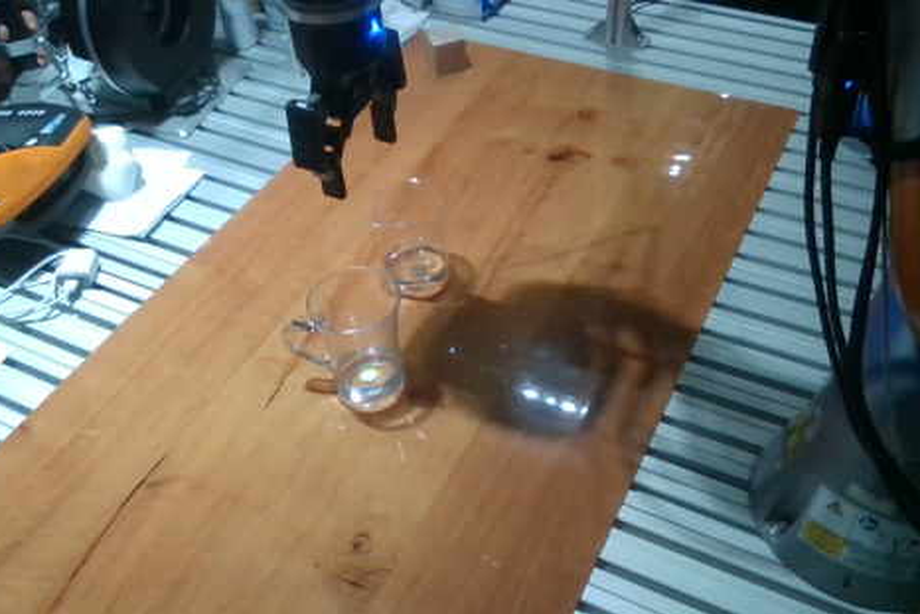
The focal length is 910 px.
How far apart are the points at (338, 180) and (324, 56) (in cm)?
11.2
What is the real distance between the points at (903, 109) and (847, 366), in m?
0.251
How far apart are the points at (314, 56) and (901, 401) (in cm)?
51.5
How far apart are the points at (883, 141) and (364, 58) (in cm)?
39.9
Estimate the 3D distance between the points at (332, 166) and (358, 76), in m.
0.078
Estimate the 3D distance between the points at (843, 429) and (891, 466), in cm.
4.3
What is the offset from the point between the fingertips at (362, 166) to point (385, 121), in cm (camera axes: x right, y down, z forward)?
2.1, -4.4, 0.7
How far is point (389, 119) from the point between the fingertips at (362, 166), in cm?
5.1
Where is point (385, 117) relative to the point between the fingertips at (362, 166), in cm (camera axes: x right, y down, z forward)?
2.1, -4.6, 0.4
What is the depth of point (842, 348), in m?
0.703
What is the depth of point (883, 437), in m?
0.662
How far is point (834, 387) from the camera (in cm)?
69.9
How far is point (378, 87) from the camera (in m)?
0.785
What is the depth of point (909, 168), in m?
0.494
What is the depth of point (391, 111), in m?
0.831
